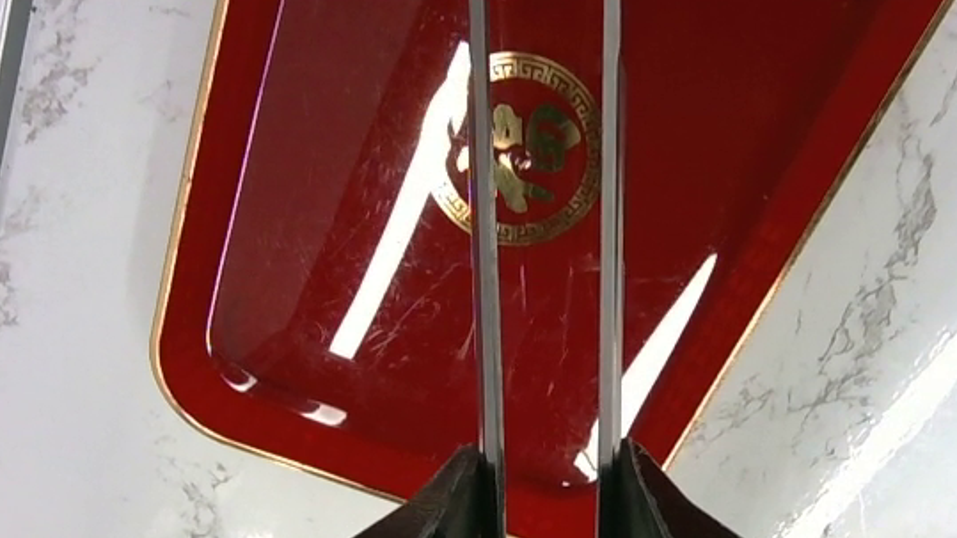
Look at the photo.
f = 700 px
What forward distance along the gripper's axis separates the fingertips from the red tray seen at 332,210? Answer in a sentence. In the pointing direction, the distance still to close between the jaws and the red tray seen at 332,210 is 9.3 cm.
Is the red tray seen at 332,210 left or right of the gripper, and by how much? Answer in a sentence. The side offset from the fingertips to the red tray seen at 332,210 works out to 6.7 cm to the left.
